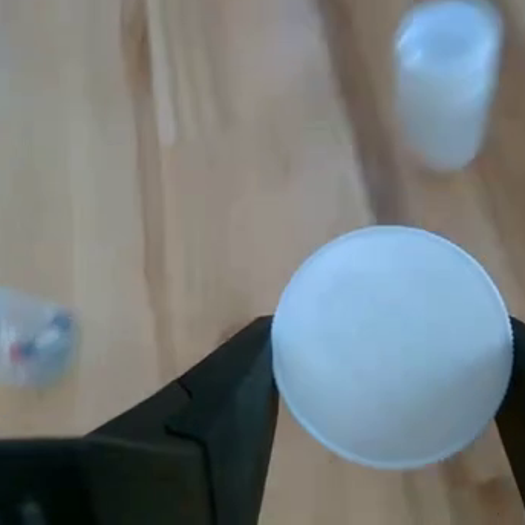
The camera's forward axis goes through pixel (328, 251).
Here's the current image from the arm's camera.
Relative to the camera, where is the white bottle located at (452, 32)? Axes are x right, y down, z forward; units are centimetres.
(3.5, -6.6, 15.1)
